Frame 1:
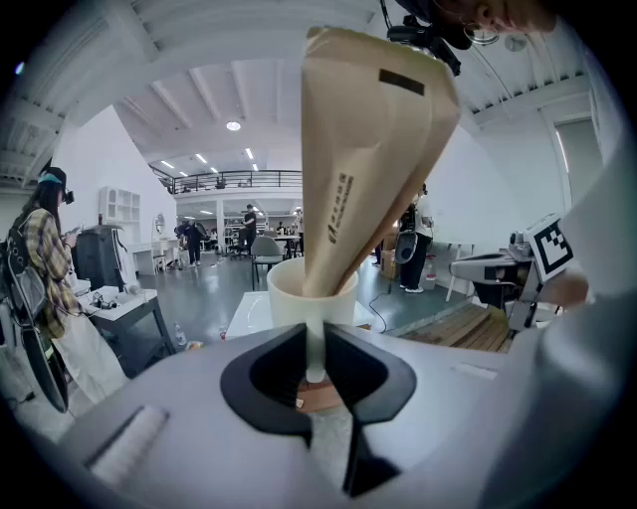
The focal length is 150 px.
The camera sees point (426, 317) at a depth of 1.31 m.
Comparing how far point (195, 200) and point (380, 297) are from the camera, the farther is point (195, 200).
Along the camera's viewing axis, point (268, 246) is 1.94 m out.
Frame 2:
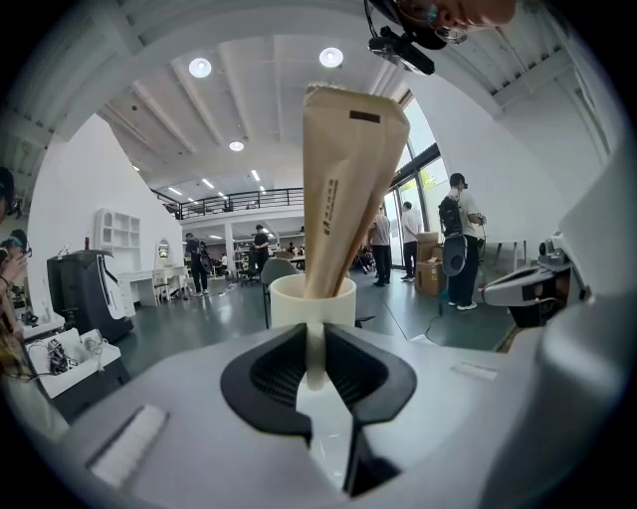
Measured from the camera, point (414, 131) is 2.79 m away.
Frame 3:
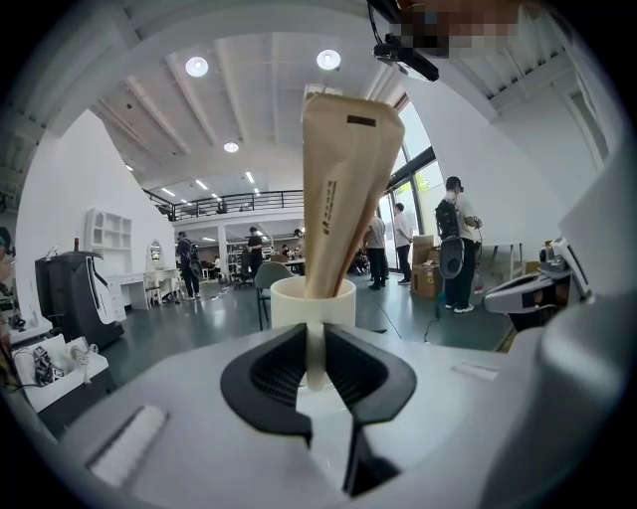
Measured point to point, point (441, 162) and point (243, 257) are 5.21 m apart.
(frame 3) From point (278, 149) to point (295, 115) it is 1.90 m.
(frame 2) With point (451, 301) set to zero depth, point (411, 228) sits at 1.43 m.
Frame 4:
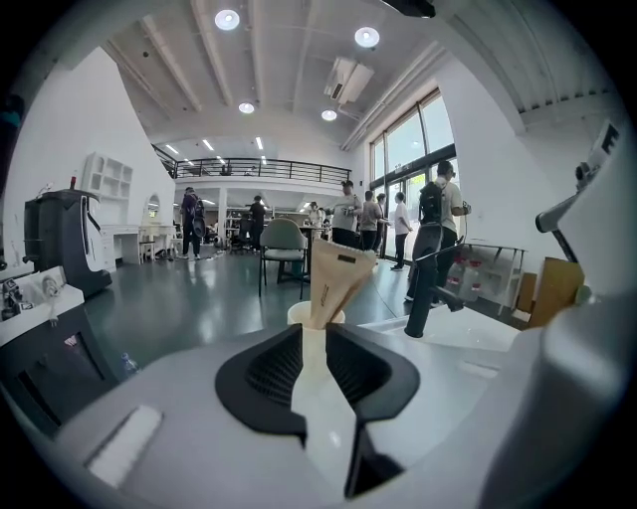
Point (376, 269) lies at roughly 3.05 m from the camera.
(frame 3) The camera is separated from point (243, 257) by 4.11 m.
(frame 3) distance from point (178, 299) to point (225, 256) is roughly 2.79 m
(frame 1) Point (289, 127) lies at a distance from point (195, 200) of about 5.38 m.
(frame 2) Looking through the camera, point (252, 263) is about 4.27 m away.
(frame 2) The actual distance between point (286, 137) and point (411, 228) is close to 6.52 m.
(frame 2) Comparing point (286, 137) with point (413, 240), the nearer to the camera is point (413, 240).
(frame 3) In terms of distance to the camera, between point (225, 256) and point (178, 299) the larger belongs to point (225, 256).
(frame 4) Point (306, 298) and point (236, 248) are 4.05 m apart.
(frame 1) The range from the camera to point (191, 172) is 6.15 m.
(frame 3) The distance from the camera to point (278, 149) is 6.14 m.
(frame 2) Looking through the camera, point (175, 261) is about 3.28 m away.
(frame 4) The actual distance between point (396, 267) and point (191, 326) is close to 3.71 m.
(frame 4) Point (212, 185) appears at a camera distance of 4.78 m.
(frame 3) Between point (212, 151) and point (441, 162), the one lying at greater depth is point (212, 151).
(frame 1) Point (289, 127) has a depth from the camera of 5.88 m.
